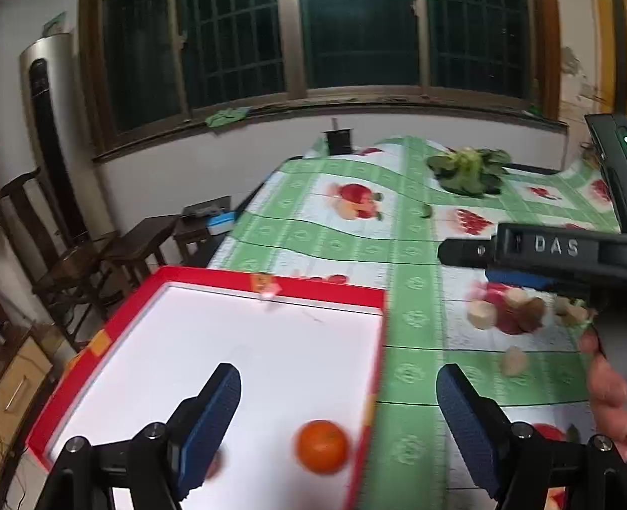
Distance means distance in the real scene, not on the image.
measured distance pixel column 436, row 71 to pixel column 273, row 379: 1.61 m
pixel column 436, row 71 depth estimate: 1.28 m
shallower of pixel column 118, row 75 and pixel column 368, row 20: pixel column 368, row 20
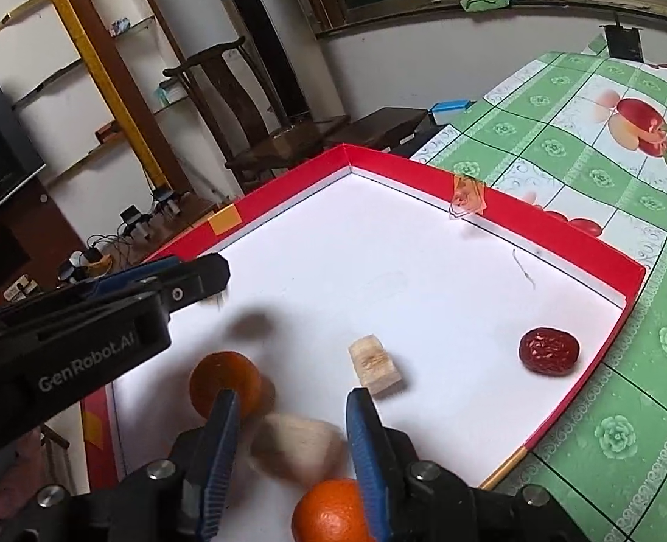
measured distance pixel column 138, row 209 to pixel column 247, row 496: 1.94 m
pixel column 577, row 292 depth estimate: 0.17 m
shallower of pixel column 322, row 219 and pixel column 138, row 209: pixel column 322, row 219
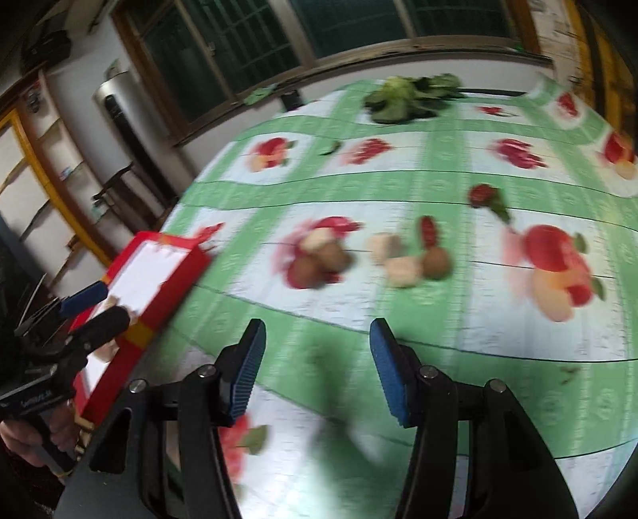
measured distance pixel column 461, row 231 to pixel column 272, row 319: 0.16 m
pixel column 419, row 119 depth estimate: 0.36 m
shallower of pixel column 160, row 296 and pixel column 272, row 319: pixel column 272, row 319
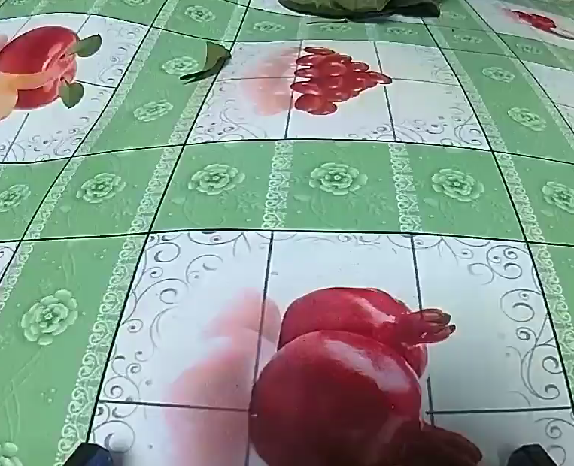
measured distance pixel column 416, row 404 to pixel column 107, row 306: 0.10 m
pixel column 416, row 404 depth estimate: 0.12 m
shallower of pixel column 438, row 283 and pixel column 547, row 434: pixel column 547, row 434
